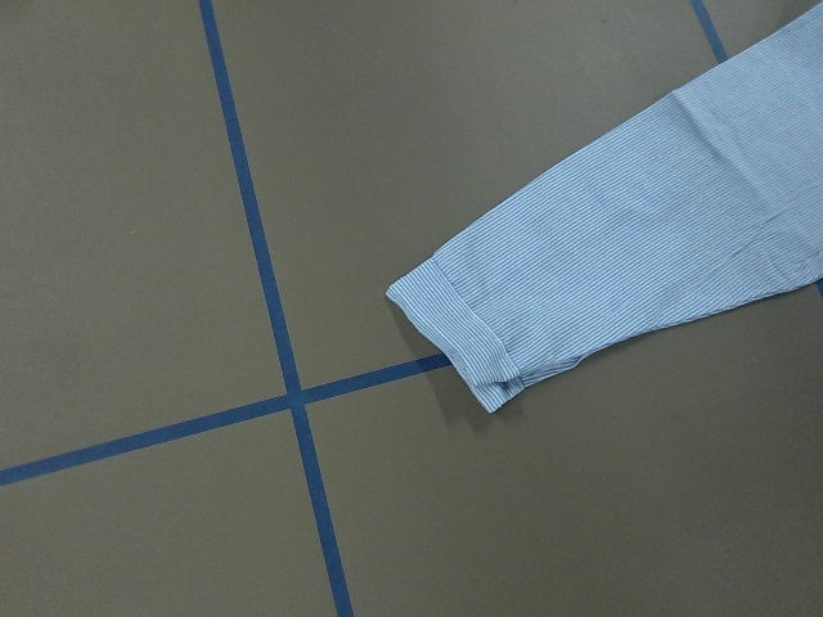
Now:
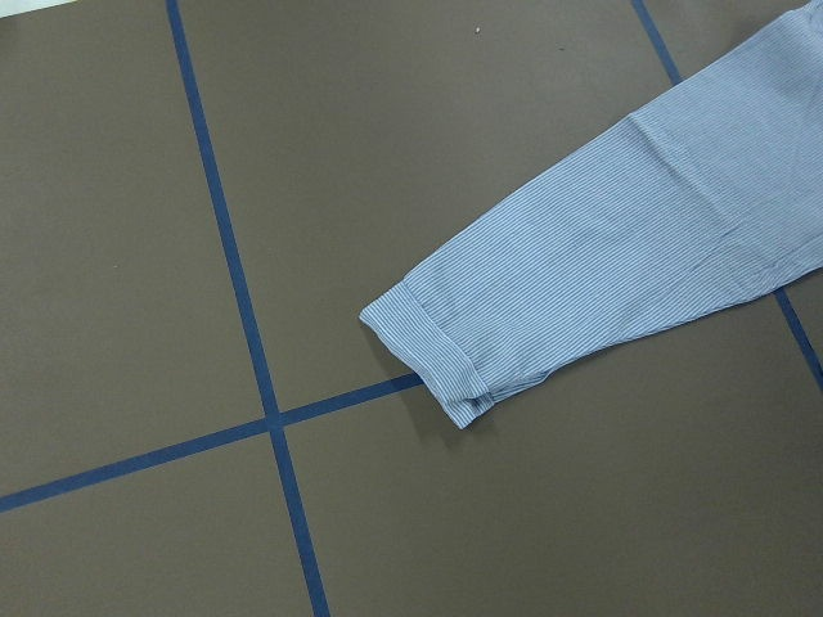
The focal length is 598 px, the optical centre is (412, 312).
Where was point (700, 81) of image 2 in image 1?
[746, 60]
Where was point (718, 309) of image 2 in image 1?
[758, 297]
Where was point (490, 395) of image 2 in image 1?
[520, 379]
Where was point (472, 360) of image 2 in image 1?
[503, 342]
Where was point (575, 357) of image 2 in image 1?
[610, 343]
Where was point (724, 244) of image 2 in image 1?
[767, 231]
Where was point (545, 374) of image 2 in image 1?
[578, 359]
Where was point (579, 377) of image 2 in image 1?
[612, 363]
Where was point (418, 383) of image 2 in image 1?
[446, 364]
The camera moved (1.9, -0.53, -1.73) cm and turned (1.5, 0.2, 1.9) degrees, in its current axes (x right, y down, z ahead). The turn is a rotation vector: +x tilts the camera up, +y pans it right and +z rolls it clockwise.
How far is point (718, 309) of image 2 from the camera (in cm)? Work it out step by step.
In image 1: (758, 297)
Lens distortion: small
Without the rotation = (758, 297) rotated by (-1.5, -0.2, -1.9) degrees = (755, 301)
Parallax in x = 755 - 718 = 37 px
Pixels from centre = 755 - 412 = 343 px
Depth = (focal length × move right - pixels from centre × move ahead) / parallax = (598 × 1.9 - 343 × (-1.73)) / 37 = (1136.2 - (-593.39)) / 37 = 1729.59 / 37 = 46.7 cm
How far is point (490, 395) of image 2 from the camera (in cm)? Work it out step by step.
In image 1: (520, 379)
Lens distortion: small
Without the rotation = (520, 379) rotated by (-1.5, -0.2, -1.9) degrees = (521, 391)
Parallax in x = 521 - 490 = 31 px
Pixels from centre = 521 - 412 = 109 px
Depth = (focal length × move right - pixels from centre × move ahead) / parallax = (598 × 1.9 - 109 × (-1.73)) / 31 = (1136.2 - (-188.57)) / 31 = 1324.77 / 31 = 42.7 cm
